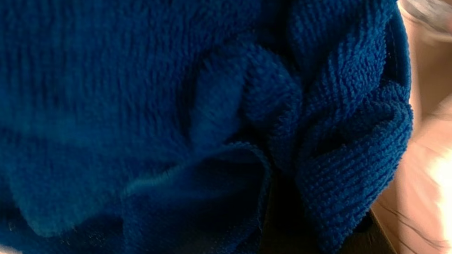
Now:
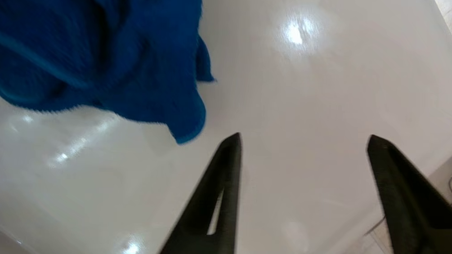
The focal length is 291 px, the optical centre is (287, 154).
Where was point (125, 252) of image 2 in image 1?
out of view
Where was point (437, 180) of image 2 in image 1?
hidden
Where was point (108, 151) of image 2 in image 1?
out of view
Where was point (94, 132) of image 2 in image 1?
out of view
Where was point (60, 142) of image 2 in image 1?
out of view
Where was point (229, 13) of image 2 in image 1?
out of view
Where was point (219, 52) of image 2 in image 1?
out of view
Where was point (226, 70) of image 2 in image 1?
out of view
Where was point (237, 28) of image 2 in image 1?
out of view
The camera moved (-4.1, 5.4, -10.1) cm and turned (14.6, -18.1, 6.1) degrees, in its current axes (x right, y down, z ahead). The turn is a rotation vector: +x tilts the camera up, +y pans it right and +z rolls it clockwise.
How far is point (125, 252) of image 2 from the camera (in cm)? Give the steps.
Match in image 1: out of view, so can't triangulate
Depth ≈ 22.6 cm
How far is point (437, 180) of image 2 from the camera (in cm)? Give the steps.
Match in image 1: hidden, so can't triangulate
Depth ≈ 125.3 cm
